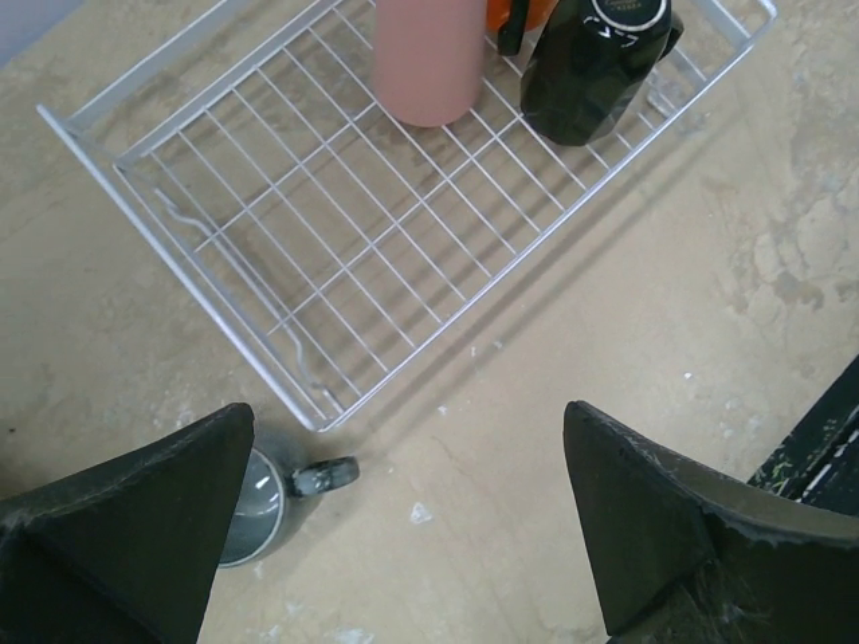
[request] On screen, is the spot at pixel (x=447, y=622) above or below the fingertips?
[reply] Below.
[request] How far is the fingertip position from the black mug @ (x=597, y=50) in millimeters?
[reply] 277 mm.
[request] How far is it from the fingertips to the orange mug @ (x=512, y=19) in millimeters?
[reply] roughly 338 mm
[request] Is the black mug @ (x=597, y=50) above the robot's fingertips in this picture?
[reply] Yes.
